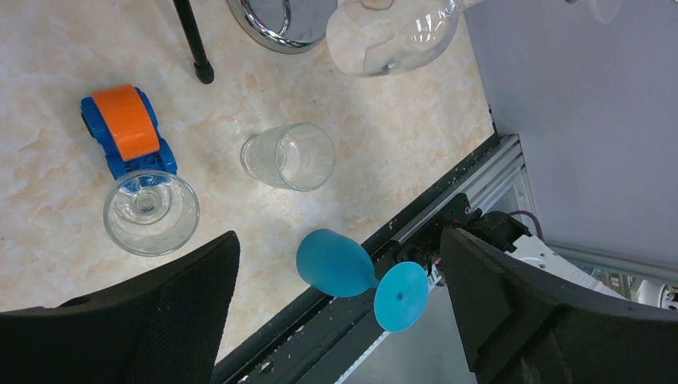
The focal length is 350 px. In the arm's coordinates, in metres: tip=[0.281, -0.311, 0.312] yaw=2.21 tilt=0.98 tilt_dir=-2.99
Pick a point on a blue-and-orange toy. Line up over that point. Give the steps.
Blue-and-orange toy: at (116, 111)
Going straight down, the gripper lands at: (198, 199)
Gap right in the image ≈ -0.079 m
Gap up in the image ≈ 0.080 m
Image right, in the arm's axes = (cos(yaw), sin(yaw)) = (cos(2.21), sin(2.21)) = (-0.597, 0.803)
Image up, in the arm's axes = (-sin(yaw), cos(yaw)) = (-0.803, -0.597)
Move = gap right × image right + gap up × image up = -0.079 × (-0.597, 0.803) + 0.080 × (-0.803, -0.597) = (-0.017, -0.111) m
New position = tip + move = (0.281, -0.311) + (-0.017, -0.111) = (0.264, -0.422) m
Distance to move = √((-0.017)² + (-0.111)²) = 0.112 m
Lined up to begin with (within 0.02 m)? 0.112 ≥ 0.02, so no
